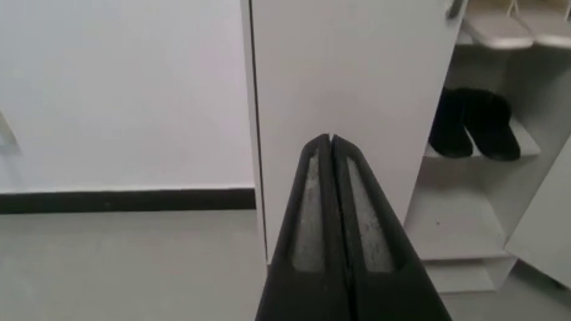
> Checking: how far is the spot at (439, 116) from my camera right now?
0.793 m
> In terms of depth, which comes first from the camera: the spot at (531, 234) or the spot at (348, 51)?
the spot at (348, 51)
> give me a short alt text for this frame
Gripper facing a partly open white cabinet
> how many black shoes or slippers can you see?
two, side by side
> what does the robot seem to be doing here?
It looks like it's opening or closing a cabinet door, though the gripper isn't visibly holding it.
